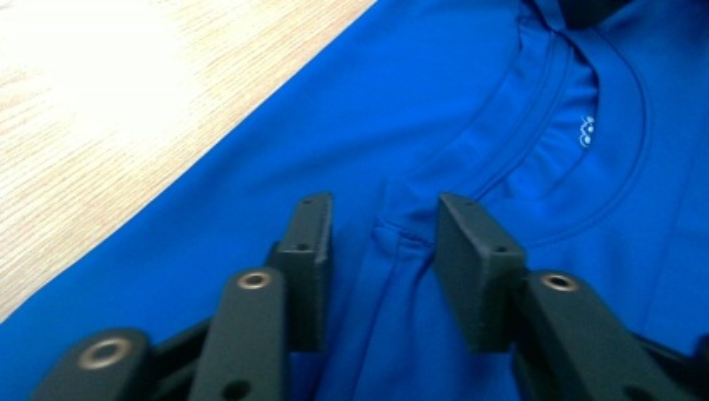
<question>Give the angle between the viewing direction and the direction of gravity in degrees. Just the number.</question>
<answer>29</answer>
